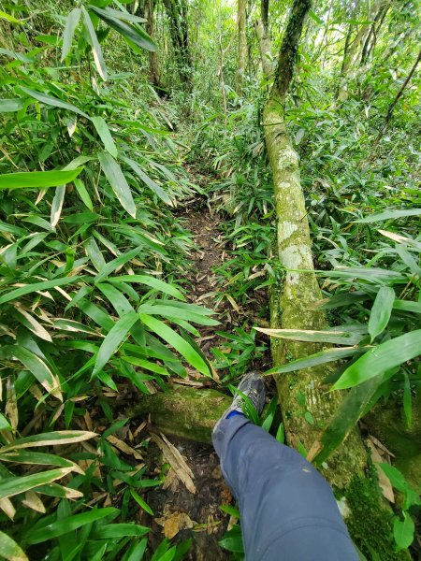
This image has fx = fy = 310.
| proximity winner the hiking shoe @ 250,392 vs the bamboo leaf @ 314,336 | bamboo leaf |
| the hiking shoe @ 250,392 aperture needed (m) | 0.102 |
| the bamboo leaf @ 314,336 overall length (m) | 0.213 |
